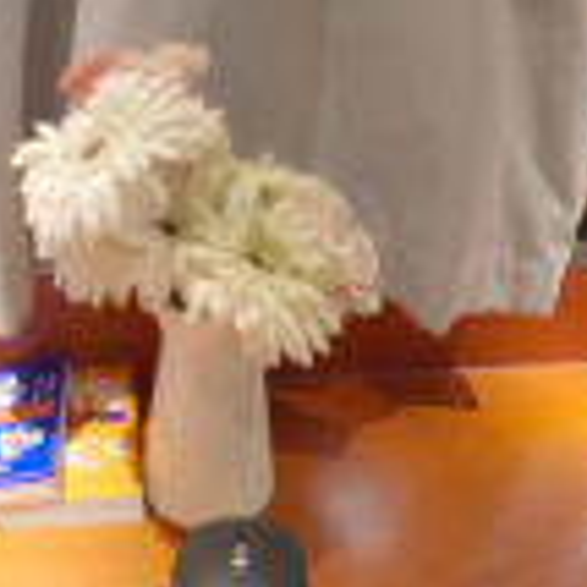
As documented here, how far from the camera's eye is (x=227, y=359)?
359 mm

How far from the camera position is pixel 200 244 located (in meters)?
0.269

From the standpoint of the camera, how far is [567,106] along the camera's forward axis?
474 mm

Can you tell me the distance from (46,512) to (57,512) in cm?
1.1

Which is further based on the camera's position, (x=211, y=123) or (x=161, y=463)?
(x=161, y=463)

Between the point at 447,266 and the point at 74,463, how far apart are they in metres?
0.400

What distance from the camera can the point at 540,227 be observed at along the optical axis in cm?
52.5

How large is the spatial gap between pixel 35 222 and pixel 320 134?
1.197 ft

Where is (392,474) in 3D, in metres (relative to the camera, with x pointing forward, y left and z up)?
(0.501, -0.114, -0.195)

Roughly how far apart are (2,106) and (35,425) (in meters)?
0.307

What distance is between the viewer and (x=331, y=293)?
294 millimetres

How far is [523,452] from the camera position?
0.570 m

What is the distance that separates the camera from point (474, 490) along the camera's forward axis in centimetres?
49.2

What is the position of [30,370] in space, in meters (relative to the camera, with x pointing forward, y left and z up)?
(0.505, 0.311, -0.079)

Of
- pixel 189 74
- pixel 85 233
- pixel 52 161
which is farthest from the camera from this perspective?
pixel 189 74

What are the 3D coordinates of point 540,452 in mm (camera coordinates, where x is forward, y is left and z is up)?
(573, -347, -194)

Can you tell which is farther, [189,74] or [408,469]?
[408,469]

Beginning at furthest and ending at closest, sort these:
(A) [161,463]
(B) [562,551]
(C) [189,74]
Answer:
(B) [562,551] > (A) [161,463] > (C) [189,74]

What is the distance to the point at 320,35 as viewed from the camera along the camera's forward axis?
48.0 cm

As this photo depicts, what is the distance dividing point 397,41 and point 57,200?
34.9 centimetres

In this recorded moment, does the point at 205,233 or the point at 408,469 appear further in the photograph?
the point at 408,469

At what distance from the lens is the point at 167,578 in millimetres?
342

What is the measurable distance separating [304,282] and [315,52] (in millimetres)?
338
